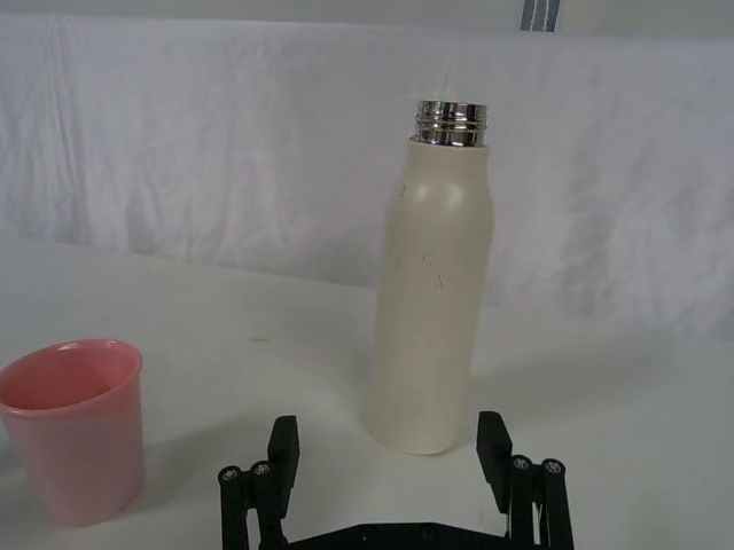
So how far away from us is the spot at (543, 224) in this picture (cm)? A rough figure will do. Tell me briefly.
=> The spot at (543, 224) has a depth from the camera of 57 centimetres.
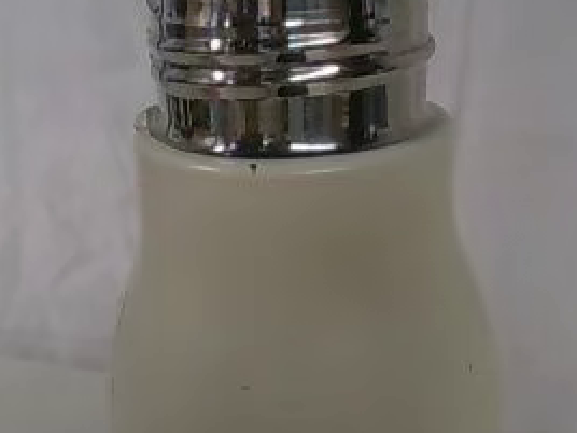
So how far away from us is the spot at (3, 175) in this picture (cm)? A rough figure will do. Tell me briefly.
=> The spot at (3, 175) has a depth from the camera of 55 centimetres.
